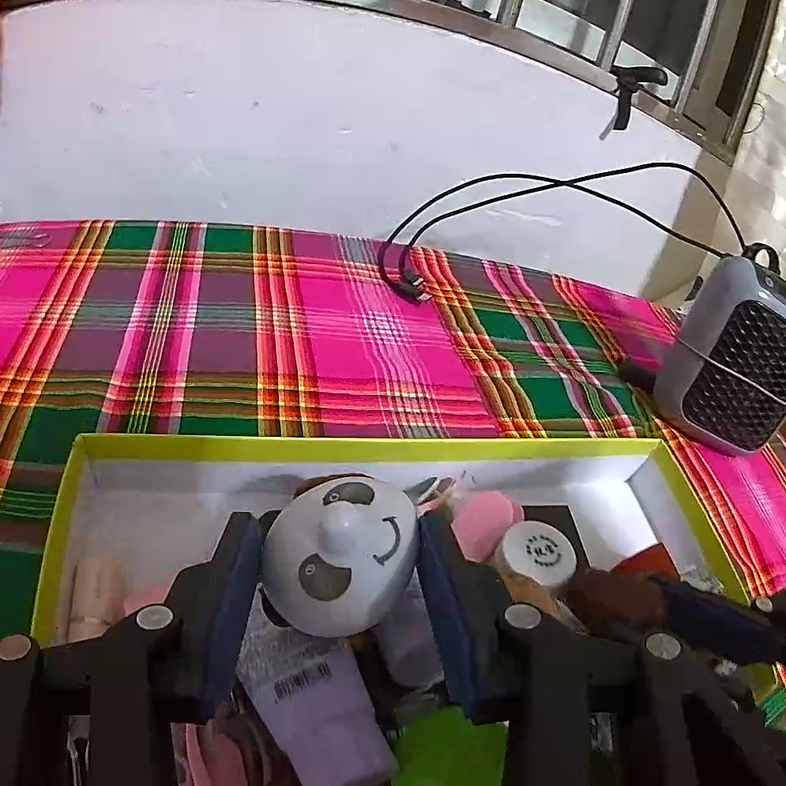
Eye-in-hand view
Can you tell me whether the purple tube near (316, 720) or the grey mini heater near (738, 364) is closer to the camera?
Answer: the purple tube
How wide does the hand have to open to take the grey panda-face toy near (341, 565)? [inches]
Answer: about 1.5 inches
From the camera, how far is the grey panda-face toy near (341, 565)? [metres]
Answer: about 0.109 metres
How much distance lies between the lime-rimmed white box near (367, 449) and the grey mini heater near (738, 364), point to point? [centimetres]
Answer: about 26.3 centimetres
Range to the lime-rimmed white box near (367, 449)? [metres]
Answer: about 0.184 metres
